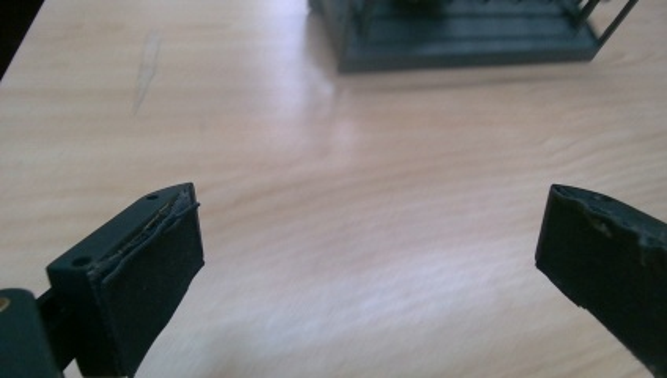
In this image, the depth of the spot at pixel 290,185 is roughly 18.6 cm.
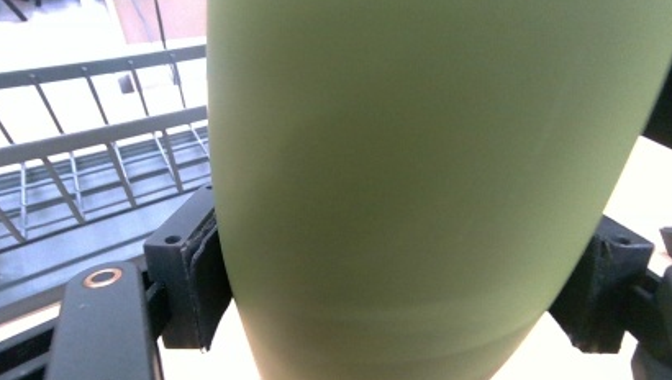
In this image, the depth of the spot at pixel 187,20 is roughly 137.7 cm.
